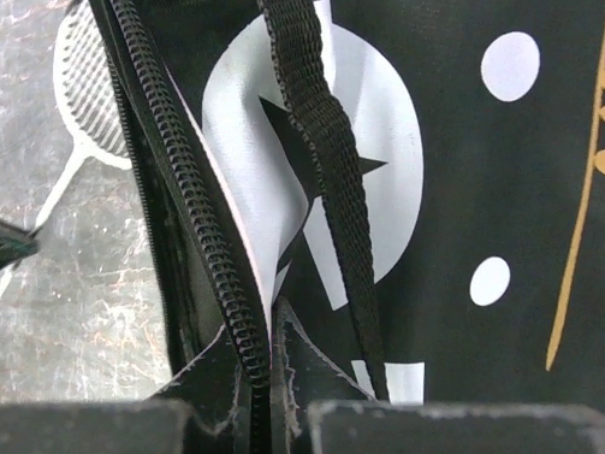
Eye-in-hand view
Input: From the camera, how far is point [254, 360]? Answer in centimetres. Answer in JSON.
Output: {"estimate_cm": 9.5}
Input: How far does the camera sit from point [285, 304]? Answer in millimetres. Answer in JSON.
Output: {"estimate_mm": 135}
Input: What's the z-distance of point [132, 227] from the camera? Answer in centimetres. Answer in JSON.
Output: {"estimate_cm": 40.6}
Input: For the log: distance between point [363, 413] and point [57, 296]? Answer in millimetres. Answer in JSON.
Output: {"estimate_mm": 463}
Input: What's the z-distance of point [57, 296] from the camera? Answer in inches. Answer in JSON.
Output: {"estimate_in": 17.3}
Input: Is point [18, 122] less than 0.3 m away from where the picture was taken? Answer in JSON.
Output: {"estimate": false}
